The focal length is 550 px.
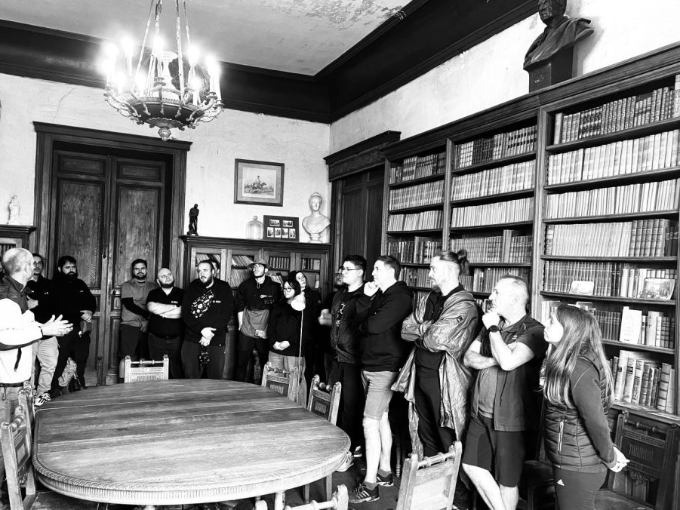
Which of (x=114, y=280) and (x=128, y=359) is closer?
(x=128, y=359)

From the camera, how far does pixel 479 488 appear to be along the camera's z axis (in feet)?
9.88

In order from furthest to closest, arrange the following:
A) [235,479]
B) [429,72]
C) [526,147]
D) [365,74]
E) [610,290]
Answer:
[365,74] > [429,72] > [526,147] > [610,290] > [235,479]

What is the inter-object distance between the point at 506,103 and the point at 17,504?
3766 millimetres

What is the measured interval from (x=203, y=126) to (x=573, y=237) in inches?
186

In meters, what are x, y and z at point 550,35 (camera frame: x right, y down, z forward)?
(1.39, -1.44, 3.71)

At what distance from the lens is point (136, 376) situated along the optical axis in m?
3.95

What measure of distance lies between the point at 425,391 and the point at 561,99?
2091 millimetres

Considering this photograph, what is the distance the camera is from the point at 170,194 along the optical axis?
668 cm

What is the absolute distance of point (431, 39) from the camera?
5221mm

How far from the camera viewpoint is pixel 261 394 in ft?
11.4

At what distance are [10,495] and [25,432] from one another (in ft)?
1.08

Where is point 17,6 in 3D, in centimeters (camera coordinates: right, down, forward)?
(-310, -239, 526)

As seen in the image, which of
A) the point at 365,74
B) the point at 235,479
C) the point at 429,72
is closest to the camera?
the point at 235,479

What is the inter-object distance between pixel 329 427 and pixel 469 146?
2.73 meters

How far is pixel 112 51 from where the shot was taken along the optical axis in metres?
3.19

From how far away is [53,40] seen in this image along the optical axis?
5890 mm

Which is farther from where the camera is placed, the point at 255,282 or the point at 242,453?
the point at 255,282

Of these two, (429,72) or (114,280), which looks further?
(114,280)

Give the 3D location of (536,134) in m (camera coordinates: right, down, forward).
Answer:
(1.35, -0.82, 3.85)

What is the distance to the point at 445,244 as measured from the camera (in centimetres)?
472

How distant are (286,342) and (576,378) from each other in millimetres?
3341

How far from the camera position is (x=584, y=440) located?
2.44 metres
